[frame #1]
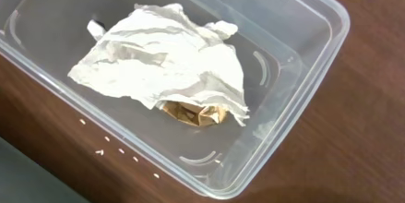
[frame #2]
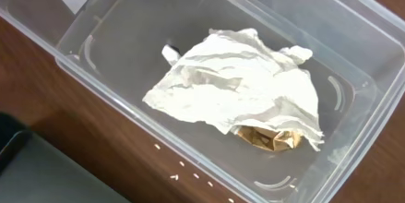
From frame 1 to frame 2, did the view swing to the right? No
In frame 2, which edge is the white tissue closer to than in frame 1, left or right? Right
